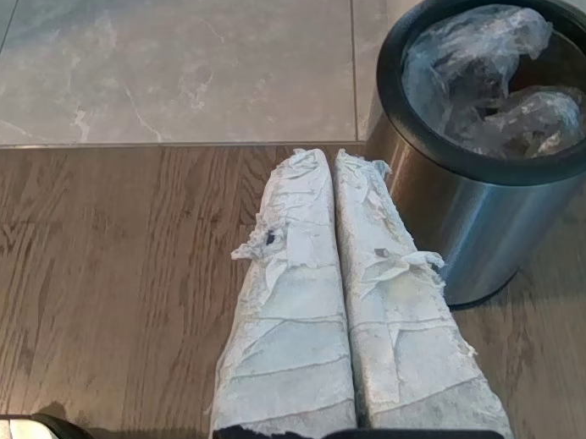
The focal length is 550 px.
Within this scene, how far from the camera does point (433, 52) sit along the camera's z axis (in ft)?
1.63

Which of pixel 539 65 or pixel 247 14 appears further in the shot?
pixel 247 14

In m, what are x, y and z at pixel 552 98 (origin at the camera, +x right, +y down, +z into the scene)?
(0.219, -0.102, 0.461)

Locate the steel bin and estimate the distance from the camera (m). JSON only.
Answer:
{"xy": [483, 226], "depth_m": 0.486}

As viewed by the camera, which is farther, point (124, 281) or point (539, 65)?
point (124, 281)

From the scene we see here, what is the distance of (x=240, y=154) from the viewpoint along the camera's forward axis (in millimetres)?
825

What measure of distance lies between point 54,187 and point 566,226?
0.74 meters

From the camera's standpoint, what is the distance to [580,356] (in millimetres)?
688

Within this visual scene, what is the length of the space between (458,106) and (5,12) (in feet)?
2.86

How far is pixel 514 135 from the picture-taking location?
0.48 metres

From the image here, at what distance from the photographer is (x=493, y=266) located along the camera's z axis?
58.3cm

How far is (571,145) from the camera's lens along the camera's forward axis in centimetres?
45.7

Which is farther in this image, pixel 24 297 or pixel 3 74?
pixel 3 74

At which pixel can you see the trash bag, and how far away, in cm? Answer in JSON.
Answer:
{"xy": [487, 86], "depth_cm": 49.8}

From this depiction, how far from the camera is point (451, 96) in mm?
501

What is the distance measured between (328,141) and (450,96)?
0.34 metres

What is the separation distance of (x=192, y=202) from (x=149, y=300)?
0.504 ft

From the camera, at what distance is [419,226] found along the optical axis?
0.53 meters

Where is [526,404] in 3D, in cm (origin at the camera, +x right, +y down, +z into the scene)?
(28.0, 22.3, 66.8)
